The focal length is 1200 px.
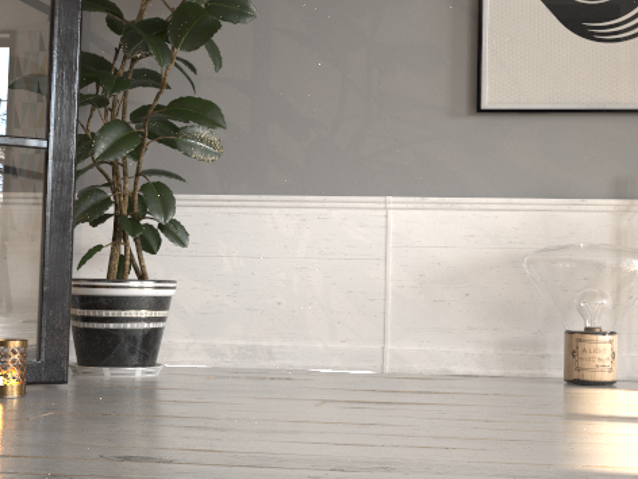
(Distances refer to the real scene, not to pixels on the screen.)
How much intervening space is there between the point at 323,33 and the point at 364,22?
0.15m

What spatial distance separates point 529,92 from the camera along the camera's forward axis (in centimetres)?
401

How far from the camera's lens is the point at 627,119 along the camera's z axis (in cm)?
396

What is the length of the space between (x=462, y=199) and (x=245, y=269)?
80cm

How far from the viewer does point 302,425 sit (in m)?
2.55

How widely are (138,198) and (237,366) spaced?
0.69 m

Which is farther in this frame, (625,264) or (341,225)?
(341,225)

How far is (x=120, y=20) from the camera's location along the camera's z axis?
3.78 meters

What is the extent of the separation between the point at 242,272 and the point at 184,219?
283 mm

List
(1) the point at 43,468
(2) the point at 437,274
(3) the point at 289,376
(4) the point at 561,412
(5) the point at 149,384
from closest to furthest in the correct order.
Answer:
1. (1) the point at 43,468
2. (4) the point at 561,412
3. (5) the point at 149,384
4. (3) the point at 289,376
5. (2) the point at 437,274

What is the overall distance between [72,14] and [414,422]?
5.01 ft

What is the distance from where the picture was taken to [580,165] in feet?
13.1

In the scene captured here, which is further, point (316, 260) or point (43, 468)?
point (316, 260)

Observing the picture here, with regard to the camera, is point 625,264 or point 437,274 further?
point 437,274

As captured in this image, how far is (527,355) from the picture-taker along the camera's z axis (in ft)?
13.1

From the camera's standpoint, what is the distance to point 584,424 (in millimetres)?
2644

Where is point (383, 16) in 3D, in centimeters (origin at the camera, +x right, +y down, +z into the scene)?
(22, -78, 414)

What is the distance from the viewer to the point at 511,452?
86.1 inches

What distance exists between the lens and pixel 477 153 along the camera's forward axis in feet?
13.3

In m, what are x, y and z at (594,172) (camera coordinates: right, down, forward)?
(0.93, -0.23, 3.98)

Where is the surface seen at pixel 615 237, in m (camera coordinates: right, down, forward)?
(0.99, -0.01, 3.96)

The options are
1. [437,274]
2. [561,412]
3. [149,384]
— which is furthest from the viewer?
[437,274]

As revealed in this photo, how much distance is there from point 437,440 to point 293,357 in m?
1.83
